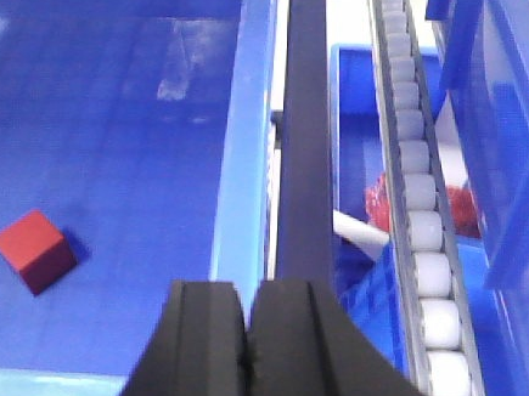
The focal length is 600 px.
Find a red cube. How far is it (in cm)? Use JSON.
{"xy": [32, 244], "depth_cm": 39.6}
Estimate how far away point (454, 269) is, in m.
0.423
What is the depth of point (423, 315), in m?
0.400
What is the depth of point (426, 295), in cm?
41.4
